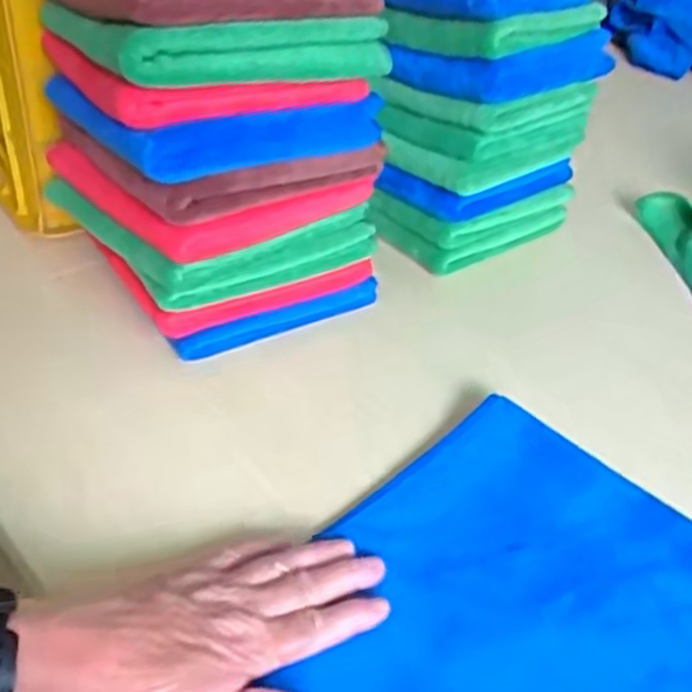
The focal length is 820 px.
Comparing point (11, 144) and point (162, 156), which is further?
point (11, 144)

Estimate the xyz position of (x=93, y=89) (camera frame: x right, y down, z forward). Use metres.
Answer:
(-0.159, -0.162, 0.517)

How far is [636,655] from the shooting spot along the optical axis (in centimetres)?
42.0

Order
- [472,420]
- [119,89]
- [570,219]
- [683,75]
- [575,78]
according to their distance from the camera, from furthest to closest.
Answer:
[683,75], [570,219], [575,78], [472,420], [119,89]

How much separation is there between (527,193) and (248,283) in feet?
0.954

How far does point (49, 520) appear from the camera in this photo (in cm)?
61.8

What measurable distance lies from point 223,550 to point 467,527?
140mm

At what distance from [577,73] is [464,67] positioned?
119 mm

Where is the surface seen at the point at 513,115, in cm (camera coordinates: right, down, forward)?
(13.2, -18.1, 64.4)

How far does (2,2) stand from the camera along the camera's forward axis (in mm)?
590

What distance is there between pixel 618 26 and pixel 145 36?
3.528 ft

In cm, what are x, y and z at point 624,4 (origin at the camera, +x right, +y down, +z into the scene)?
(43.8, -53.7, 128.8)

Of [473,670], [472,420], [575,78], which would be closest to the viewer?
[473,670]

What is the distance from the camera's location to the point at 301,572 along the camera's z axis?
1.377 ft

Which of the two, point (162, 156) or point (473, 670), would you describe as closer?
point (473, 670)

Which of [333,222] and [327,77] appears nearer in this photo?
[327,77]

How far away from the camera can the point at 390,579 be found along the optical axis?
442mm

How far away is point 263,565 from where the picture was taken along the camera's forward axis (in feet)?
1.388

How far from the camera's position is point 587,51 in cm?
68.3

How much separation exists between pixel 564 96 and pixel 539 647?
18.04 inches

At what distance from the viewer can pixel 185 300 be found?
0.547 meters

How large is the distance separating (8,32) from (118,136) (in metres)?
0.183

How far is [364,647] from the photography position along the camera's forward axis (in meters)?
0.409
